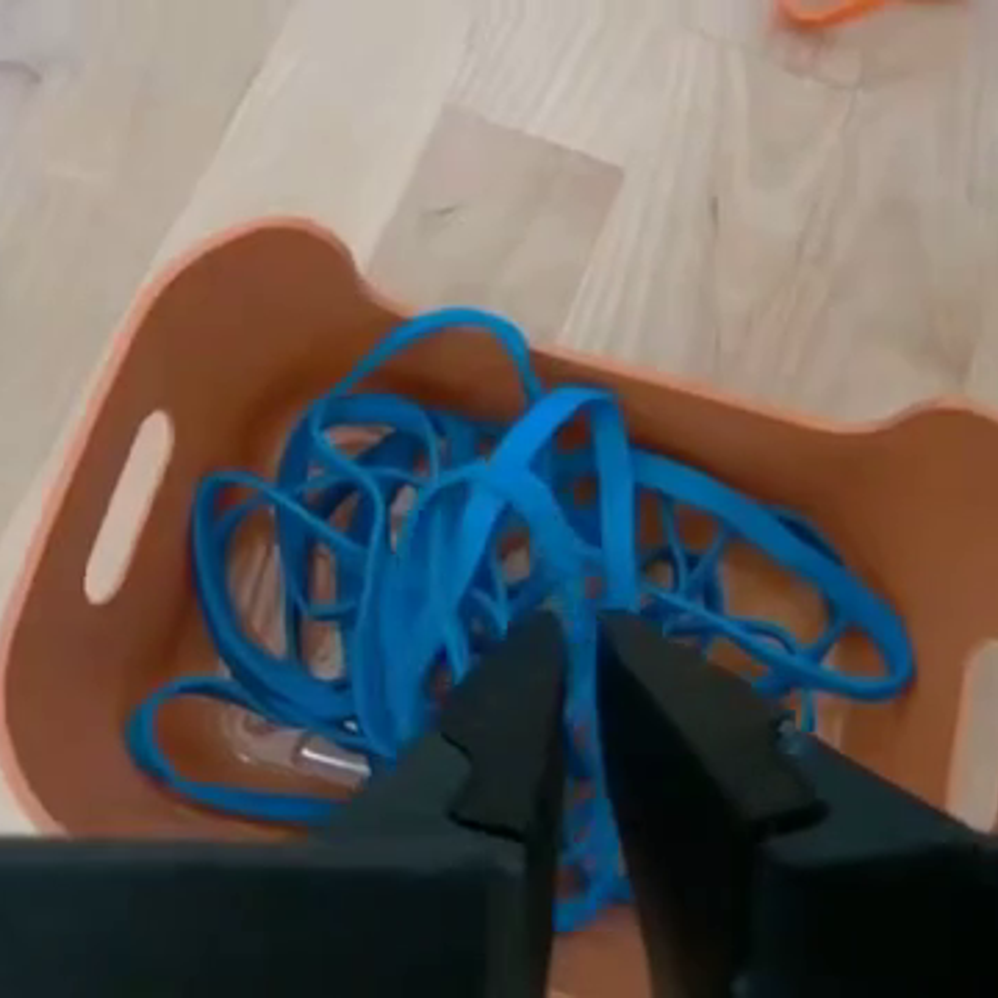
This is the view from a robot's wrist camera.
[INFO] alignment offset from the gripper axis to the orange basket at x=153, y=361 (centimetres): left: 6.5 / up: 2.8
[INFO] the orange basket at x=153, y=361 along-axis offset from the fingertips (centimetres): 4.7
